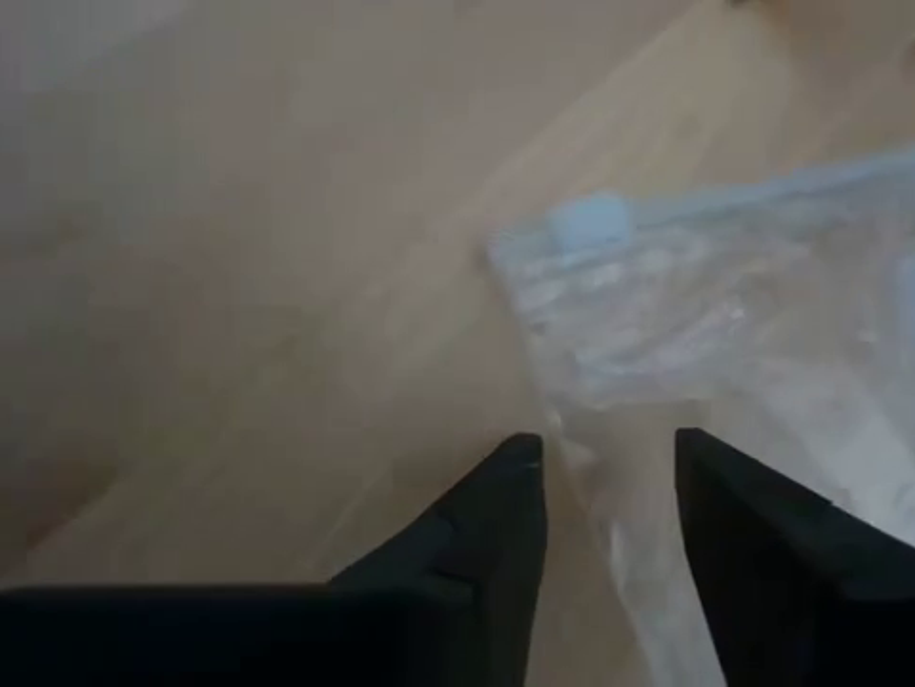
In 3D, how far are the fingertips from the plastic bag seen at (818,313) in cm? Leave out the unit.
7.3
